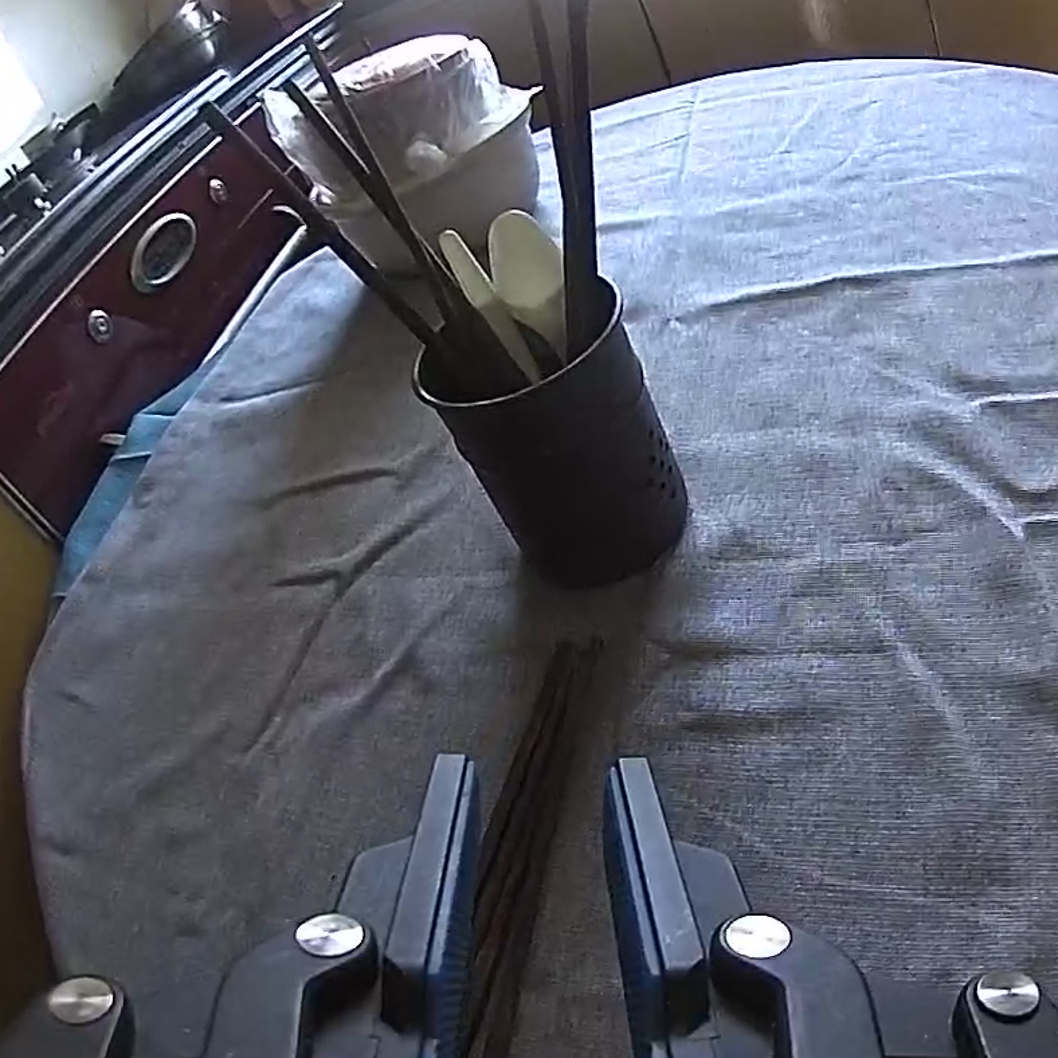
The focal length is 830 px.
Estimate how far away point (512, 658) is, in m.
0.329
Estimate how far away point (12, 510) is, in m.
0.529
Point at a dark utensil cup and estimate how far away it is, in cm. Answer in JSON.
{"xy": [572, 455], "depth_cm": 28.5}
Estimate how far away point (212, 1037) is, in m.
0.061
